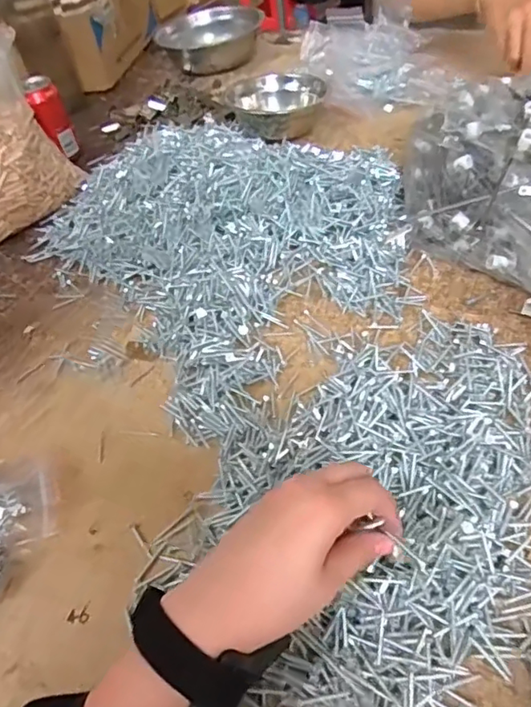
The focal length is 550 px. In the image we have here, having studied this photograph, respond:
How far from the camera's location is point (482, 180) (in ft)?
1.967

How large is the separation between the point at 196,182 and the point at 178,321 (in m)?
0.197

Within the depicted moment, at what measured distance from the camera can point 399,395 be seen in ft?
1.510

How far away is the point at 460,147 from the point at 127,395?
0.455 m

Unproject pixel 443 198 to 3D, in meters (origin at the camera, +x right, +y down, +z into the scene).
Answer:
(0.195, -0.170, 0.604)

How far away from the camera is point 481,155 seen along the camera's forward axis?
614 millimetres

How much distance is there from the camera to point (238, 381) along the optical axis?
0.497 m

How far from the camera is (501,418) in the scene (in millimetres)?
445

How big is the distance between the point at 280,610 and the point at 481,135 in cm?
55.9

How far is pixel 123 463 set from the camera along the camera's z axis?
46.9 cm

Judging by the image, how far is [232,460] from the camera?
1.443 feet

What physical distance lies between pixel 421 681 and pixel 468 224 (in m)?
0.428

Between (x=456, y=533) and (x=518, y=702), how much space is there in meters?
0.097

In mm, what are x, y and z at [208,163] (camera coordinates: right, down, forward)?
(-69, -233, 676)

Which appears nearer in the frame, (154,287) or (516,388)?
(516,388)

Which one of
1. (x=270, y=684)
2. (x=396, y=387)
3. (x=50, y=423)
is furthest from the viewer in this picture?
(x=50, y=423)

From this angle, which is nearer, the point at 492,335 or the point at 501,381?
the point at 501,381

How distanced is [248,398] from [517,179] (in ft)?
1.195

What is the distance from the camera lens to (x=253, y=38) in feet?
3.431

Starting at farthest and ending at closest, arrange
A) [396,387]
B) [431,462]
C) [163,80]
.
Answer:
[163,80] → [396,387] → [431,462]

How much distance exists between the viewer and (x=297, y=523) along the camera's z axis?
11.31 inches

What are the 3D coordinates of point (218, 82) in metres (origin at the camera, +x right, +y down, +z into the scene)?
(-0.085, -0.494, 1.005)

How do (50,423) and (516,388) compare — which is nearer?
(516,388)
